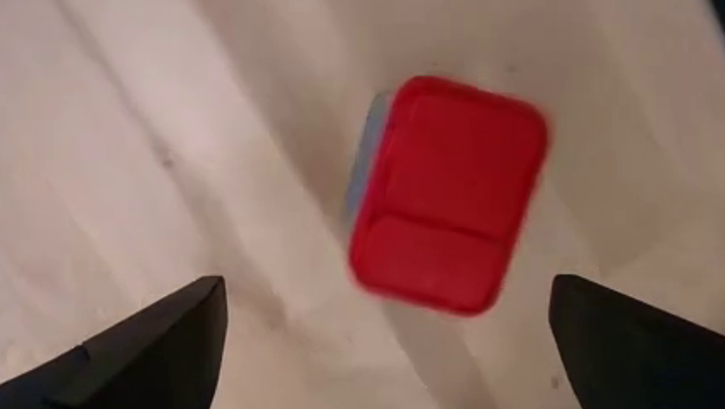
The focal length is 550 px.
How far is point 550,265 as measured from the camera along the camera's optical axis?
9.72 inches

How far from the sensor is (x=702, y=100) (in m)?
0.24

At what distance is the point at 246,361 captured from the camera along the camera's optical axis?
9.53 inches

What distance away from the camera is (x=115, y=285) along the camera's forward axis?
0.23 meters

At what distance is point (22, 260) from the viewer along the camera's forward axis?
227 millimetres

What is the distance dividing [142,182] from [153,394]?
168 mm

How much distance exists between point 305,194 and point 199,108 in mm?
57

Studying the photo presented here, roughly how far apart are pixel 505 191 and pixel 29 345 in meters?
0.21

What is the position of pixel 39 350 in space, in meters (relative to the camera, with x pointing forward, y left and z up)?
(0.234, 0.144, -0.065)

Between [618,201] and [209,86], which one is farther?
[618,201]

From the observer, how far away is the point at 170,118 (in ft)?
0.73

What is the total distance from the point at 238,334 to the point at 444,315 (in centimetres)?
9.3

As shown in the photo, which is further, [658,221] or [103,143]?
[658,221]

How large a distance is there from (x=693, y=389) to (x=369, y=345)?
0.18 meters

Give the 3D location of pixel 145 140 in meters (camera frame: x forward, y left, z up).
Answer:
(0.224, 0.091, 0.027)

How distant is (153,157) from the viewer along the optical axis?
225 mm

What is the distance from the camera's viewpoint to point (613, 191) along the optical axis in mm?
244

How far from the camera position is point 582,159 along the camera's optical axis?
24.1cm

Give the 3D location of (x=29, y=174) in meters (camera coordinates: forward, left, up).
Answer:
(0.222, 0.141, 0.013)

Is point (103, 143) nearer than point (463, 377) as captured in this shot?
Yes

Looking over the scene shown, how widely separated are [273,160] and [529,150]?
11.3 cm
